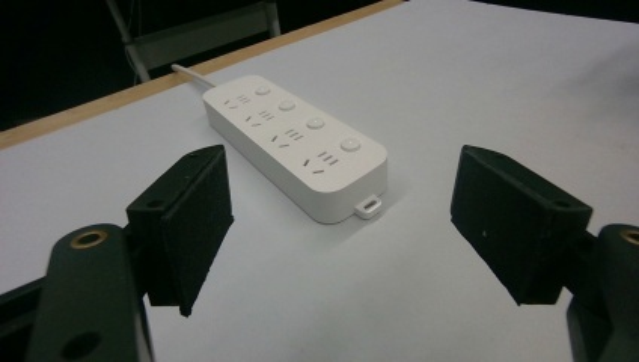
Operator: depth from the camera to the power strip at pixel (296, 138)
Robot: 26.4 cm
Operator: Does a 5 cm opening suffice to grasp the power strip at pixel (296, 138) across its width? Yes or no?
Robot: no
